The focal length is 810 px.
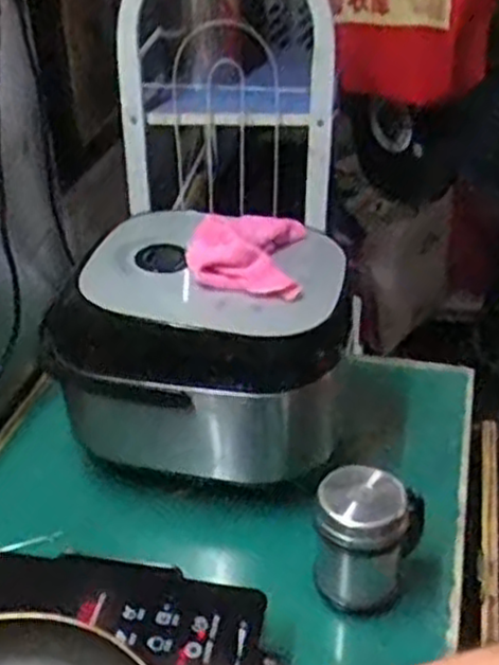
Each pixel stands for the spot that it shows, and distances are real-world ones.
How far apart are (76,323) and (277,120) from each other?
480 millimetres

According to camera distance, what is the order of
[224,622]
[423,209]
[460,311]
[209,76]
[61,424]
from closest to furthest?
[224,622] < [61,424] < [209,76] < [423,209] < [460,311]

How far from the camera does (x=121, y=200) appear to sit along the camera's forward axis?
4.341 ft

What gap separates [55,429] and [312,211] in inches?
21.45

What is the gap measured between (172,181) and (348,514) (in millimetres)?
676

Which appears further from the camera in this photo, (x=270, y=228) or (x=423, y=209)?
(x=423, y=209)

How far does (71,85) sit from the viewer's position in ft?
4.050

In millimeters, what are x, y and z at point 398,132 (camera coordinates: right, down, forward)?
(264, -354, 1453)

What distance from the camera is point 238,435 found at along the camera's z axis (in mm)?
867

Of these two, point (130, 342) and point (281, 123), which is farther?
point (281, 123)

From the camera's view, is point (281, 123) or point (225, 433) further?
point (281, 123)

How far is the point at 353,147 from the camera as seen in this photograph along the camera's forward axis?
1.715m

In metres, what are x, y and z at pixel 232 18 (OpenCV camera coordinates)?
(-0.026, -0.471, 1.219)

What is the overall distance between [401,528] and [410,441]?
0.260m

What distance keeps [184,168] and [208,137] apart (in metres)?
0.065

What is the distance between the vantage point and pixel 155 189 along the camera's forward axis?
1231mm

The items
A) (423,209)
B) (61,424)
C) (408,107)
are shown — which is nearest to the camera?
(61,424)

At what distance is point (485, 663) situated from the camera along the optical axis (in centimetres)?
42.3

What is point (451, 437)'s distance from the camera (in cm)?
105.7

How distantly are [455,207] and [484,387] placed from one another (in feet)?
2.274

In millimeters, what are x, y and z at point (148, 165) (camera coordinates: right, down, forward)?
(-152, -251, 1211)

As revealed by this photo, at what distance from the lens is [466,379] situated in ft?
3.784

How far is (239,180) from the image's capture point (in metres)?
1.245
